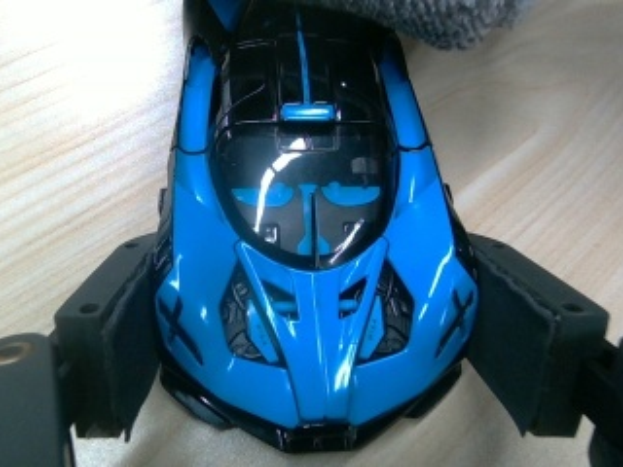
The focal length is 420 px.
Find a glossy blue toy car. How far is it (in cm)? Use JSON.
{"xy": [316, 263], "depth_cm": 7.6}
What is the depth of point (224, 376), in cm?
7.3
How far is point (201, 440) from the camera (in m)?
0.093
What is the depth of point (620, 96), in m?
0.147
